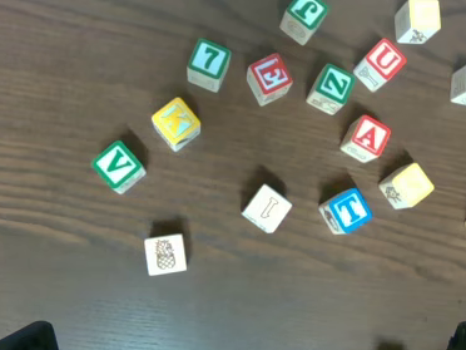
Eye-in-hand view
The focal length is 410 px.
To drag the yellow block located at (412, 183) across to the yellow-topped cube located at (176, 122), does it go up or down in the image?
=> up
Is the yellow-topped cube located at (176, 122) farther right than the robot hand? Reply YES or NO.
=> NO
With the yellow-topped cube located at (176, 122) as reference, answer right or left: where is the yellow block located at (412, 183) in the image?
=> right
